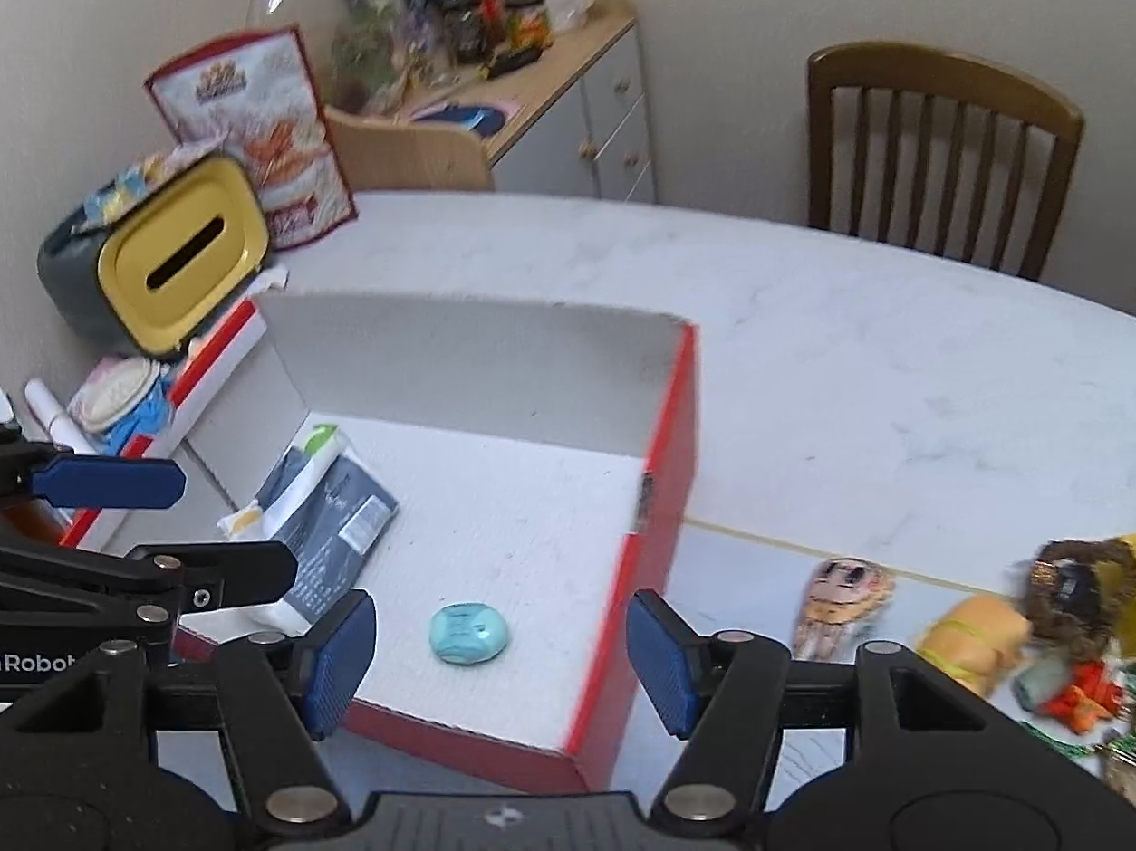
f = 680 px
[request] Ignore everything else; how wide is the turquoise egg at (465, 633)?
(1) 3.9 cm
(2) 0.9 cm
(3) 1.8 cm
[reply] (1) 3.9 cm
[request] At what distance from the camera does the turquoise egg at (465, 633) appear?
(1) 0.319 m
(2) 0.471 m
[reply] (1) 0.319 m
